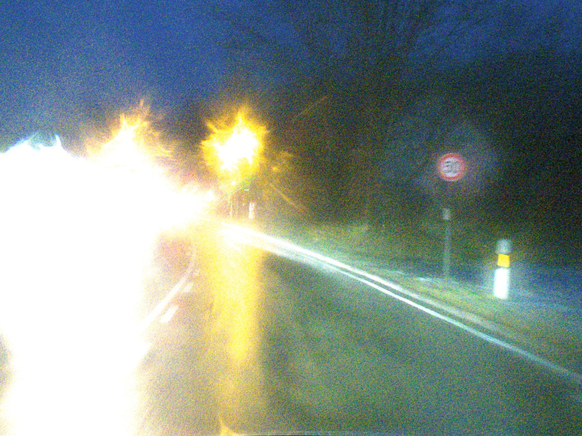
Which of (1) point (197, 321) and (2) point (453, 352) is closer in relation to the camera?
(2) point (453, 352)

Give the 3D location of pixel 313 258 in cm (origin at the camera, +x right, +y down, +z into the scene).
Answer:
(71, 123, 1864)

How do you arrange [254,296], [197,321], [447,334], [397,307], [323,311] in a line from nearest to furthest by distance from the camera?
[447,334] → [197,321] → [323,311] → [397,307] → [254,296]

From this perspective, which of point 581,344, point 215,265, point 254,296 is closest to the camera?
point 581,344

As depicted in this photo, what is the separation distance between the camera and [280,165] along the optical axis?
39.7 m

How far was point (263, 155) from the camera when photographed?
141 ft

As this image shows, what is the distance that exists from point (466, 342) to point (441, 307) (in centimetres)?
262

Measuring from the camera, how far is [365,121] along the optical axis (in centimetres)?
2714

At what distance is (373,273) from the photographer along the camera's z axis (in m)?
14.3

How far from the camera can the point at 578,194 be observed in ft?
80.7

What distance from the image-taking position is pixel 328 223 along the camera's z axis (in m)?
26.1

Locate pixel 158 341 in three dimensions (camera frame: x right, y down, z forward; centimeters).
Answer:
(-156, 139, 693)

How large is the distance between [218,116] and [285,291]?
1597 cm

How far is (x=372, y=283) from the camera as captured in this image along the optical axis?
1277 cm

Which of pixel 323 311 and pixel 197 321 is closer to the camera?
pixel 197 321

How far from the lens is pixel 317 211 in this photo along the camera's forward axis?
2721 cm

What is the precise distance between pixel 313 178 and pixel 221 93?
618 cm

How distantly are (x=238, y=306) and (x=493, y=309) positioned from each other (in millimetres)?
4044

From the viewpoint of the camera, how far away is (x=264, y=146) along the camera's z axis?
137ft

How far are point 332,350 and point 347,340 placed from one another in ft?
2.07

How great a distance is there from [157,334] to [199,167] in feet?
212

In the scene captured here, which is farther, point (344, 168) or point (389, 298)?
point (344, 168)

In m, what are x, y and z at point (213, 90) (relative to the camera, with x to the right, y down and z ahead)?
(-3.60, -5.65, 27.19)
